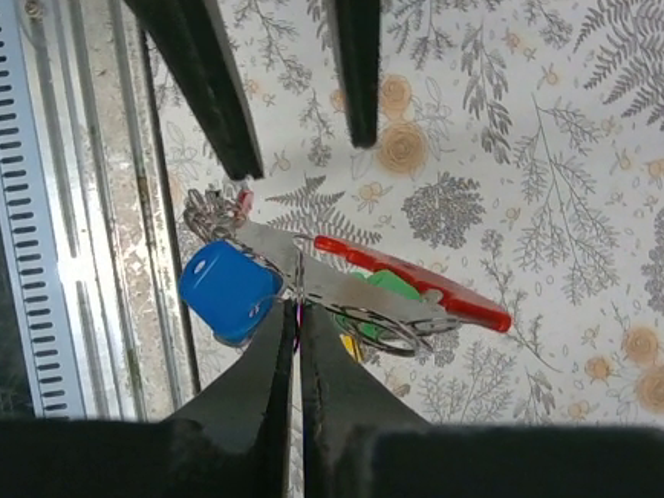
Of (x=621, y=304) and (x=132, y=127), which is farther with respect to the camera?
(x=621, y=304)

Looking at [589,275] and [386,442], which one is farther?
[589,275]

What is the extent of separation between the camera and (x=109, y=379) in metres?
0.469

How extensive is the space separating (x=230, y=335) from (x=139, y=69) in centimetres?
34.5

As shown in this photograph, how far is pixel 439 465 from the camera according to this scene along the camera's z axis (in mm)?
33

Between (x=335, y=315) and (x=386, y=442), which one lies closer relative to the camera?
(x=386, y=442)

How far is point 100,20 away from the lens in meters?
0.436

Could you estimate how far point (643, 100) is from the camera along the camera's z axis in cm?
46.9

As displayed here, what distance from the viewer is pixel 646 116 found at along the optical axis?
47.0 centimetres

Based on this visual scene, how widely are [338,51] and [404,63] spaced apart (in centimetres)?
36.2

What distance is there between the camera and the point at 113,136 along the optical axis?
0.447 m

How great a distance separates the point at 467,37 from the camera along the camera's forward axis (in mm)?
454

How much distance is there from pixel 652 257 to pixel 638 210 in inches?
1.57

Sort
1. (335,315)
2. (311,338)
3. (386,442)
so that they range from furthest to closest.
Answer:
(335,315) > (311,338) > (386,442)

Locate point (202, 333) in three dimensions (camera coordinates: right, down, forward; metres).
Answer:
(-0.102, 0.067, 0.470)

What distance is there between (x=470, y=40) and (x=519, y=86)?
0.169 ft

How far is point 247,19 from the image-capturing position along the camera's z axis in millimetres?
443

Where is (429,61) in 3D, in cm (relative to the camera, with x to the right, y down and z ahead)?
(7.3, -14.2, 45.5)

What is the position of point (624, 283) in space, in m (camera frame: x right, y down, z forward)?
(0.232, 0.027, 0.485)

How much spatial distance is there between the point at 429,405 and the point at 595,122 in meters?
0.257

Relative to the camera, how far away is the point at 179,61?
0.105 meters

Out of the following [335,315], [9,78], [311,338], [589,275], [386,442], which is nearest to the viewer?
[386,442]

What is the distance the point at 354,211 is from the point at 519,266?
0.137m
